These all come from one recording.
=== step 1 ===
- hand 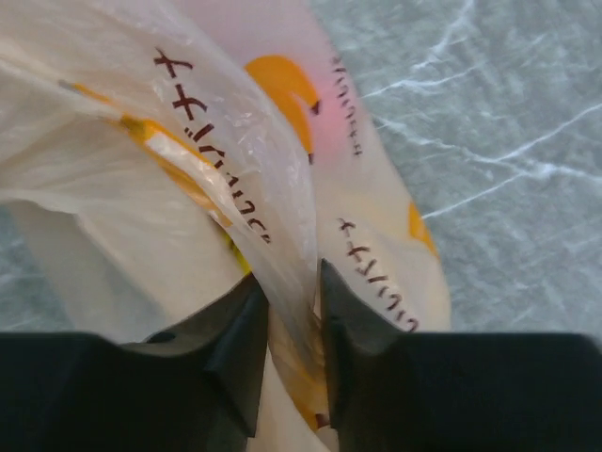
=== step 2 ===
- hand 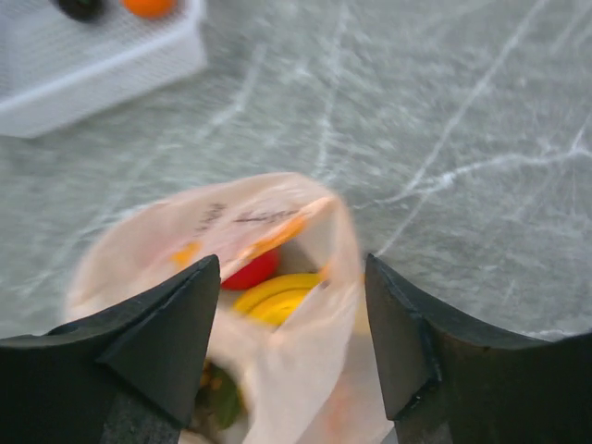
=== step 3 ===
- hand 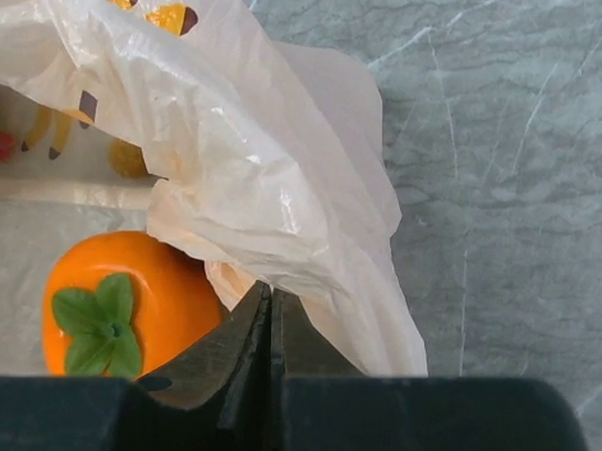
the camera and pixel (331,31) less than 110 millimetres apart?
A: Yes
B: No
B
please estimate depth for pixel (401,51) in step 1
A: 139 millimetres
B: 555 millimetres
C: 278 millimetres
C
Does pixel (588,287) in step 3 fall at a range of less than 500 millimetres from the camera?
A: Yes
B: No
A
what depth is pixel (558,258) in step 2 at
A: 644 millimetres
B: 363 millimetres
B
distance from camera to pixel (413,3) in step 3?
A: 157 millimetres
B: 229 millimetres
B
